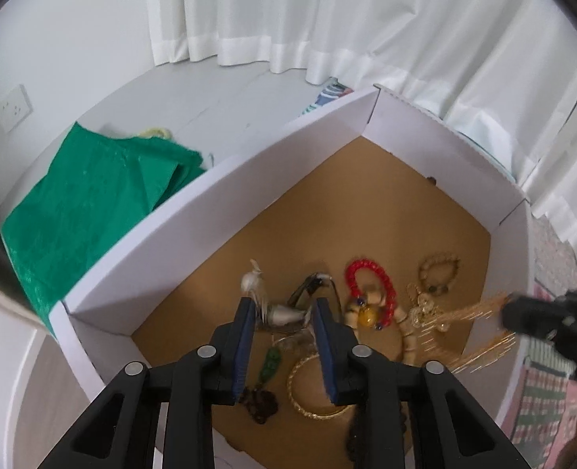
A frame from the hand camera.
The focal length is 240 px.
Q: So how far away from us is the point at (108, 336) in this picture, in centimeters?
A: approx. 14.6 centimeters
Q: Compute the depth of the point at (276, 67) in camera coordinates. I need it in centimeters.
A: approx. 50.3 centimeters
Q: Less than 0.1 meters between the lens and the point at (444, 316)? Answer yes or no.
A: no
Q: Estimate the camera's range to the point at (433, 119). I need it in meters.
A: approx. 0.279 meters
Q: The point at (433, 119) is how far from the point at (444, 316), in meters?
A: approx. 0.265 meters
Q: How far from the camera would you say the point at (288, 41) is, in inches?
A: approx. 17.4 inches
